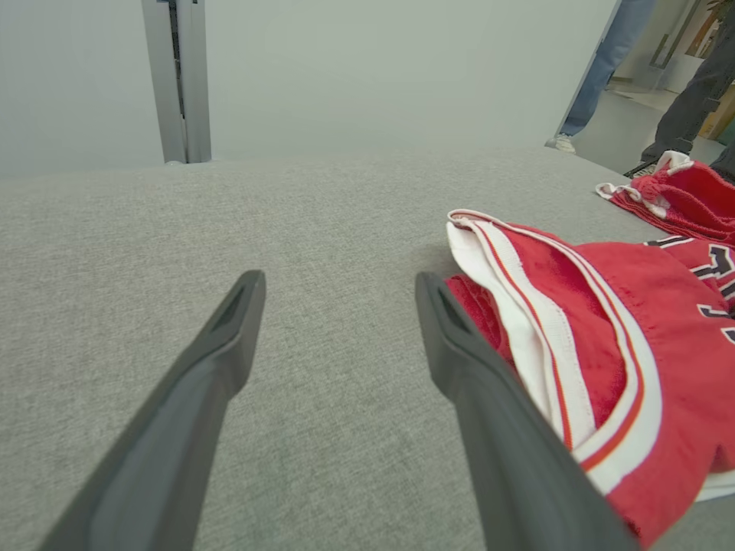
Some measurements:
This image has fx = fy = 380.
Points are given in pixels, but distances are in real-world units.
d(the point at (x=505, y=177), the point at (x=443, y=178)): 0.079 meters
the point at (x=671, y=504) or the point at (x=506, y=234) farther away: The point at (x=506, y=234)
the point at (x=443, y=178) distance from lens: 0.371 meters
